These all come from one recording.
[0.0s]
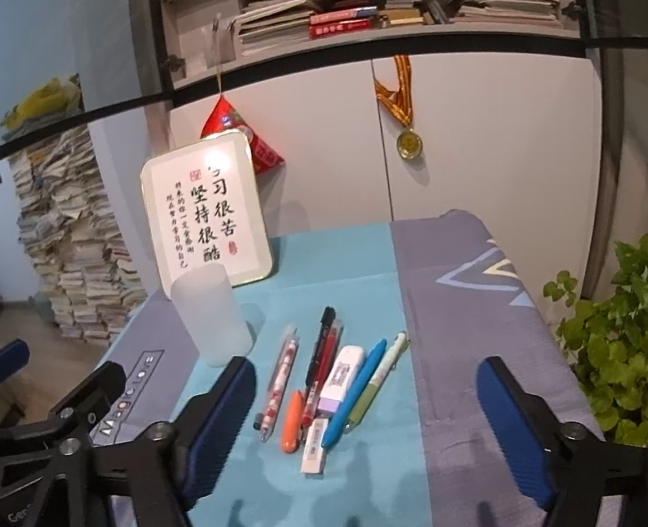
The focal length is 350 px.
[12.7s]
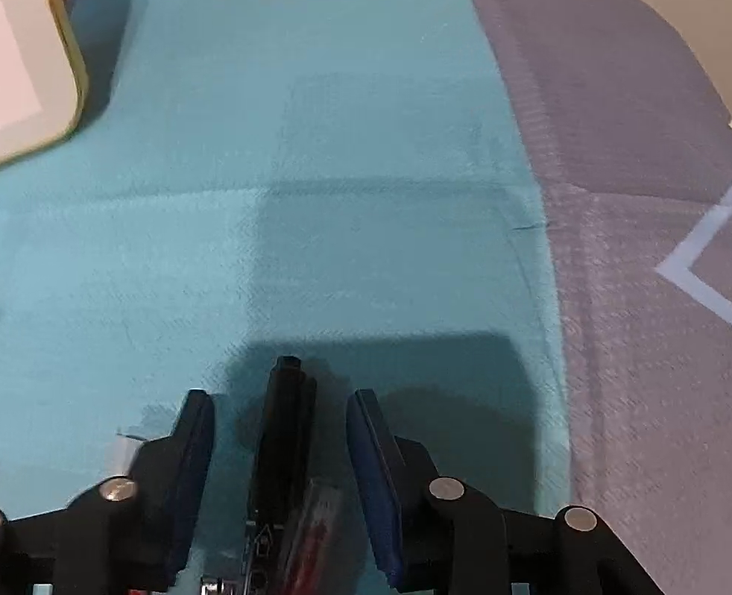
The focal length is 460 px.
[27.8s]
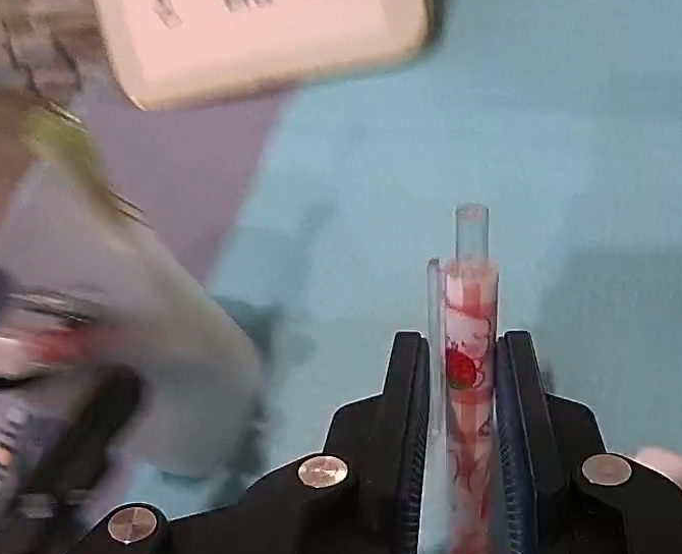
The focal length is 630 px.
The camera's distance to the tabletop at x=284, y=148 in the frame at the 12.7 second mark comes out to 16.5 cm.
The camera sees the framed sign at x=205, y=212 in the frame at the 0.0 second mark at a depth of 51.8 cm.
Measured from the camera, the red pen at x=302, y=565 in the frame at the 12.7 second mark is 10.6 cm away.
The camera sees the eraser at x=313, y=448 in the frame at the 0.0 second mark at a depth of 24.8 cm.
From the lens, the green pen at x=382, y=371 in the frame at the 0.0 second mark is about 31.0 cm away.
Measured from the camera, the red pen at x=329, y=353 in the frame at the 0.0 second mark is 34.2 cm away.
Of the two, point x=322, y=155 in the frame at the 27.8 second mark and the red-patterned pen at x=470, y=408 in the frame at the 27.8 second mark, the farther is point x=322, y=155 in the frame at the 27.8 second mark.
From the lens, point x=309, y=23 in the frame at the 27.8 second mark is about 30.5 cm away.
